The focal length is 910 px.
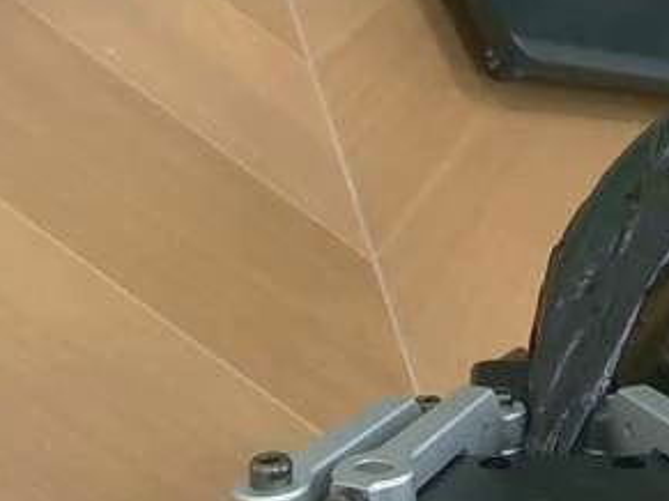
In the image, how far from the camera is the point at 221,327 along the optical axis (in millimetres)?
569

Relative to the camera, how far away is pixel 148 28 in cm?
69.6

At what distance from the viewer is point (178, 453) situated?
0.51 m

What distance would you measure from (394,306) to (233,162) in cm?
15.1

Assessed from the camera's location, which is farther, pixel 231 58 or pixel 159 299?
pixel 231 58

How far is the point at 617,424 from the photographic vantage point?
0.607 feet

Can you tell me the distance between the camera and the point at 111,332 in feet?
1.77

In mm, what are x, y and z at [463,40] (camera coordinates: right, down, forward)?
(126, -208, 876)

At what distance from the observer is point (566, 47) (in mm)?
783

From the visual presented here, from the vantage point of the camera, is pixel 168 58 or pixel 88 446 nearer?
pixel 88 446

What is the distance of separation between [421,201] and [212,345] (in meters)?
0.23

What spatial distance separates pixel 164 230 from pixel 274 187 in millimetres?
94

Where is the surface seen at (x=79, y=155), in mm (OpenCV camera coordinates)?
(-158, -62, 603)

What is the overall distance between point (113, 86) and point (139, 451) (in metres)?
0.27

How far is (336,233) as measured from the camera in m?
0.65

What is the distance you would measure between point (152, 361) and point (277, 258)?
4.57 inches

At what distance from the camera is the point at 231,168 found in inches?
25.56

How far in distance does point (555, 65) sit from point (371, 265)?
268 millimetres

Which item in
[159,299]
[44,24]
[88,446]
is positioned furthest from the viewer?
[44,24]

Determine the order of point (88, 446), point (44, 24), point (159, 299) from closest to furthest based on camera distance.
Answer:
point (88, 446)
point (159, 299)
point (44, 24)

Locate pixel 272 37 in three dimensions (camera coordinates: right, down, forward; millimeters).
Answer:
(-50, -176, 752)

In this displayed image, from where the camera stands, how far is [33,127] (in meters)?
0.60
